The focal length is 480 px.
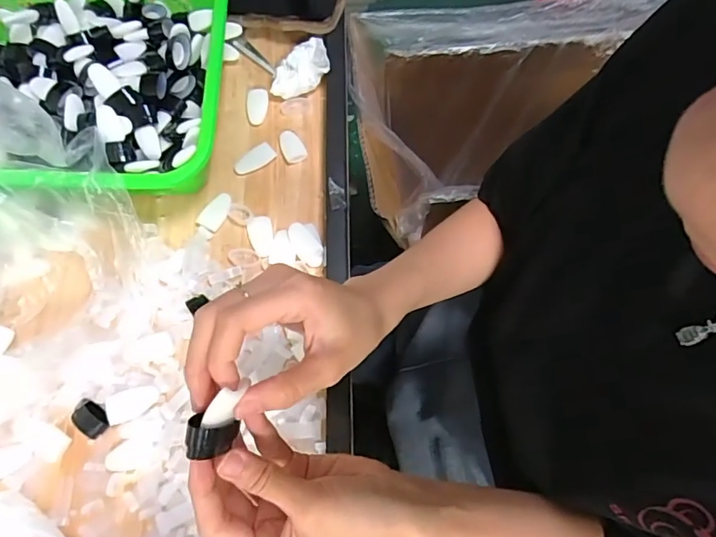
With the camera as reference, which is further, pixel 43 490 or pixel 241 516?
pixel 43 490

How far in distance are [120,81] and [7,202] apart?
0.15 metres

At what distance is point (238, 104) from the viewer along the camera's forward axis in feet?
1.86

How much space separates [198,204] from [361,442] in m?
0.31

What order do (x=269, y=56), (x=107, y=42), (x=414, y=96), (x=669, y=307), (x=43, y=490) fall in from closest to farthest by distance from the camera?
1. (x=669, y=307)
2. (x=43, y=490)
3. (x=107, y=42)
4. (x=269, y=56)
5. (x=414, y=96)

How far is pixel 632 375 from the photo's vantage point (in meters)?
0.28

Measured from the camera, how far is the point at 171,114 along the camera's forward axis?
48.1 centimetres

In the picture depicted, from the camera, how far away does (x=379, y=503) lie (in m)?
0.27

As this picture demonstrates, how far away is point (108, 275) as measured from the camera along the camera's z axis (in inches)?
18.10

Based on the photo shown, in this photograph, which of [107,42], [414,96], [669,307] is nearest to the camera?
[669,307]

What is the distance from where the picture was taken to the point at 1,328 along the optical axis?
44.1 centimetres

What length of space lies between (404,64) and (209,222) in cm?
36.9

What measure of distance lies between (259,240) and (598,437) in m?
0.34

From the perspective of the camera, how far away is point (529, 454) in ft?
1.19

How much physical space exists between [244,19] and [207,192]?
0.763 feet

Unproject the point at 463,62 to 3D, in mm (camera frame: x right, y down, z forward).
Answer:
(148, -289, 675)

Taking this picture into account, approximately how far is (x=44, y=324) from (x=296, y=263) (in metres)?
0.25

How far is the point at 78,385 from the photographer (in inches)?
16.95

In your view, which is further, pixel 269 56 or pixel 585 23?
pixel 585 23

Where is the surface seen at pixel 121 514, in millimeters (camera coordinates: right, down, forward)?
(-196, 203, 391)

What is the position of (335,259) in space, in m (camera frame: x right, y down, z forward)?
(-0.022, -0.008, 0.473)

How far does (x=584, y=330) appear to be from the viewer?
1.014ft

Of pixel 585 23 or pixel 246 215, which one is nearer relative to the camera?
pixel 246 215
